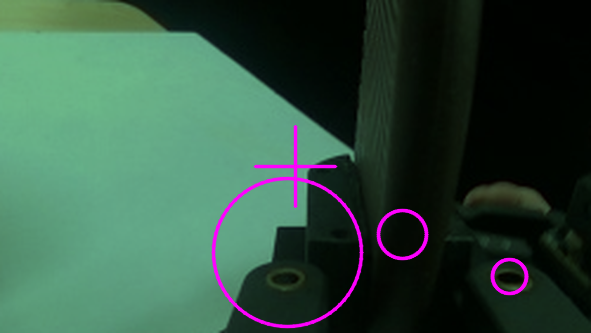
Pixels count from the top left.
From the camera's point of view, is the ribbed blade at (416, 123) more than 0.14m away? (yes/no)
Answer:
no
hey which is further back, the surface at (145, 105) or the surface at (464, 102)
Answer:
surface at (145, 105)
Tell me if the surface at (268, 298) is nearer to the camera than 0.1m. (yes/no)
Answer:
yes
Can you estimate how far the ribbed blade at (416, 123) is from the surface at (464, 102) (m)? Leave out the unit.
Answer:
0.006
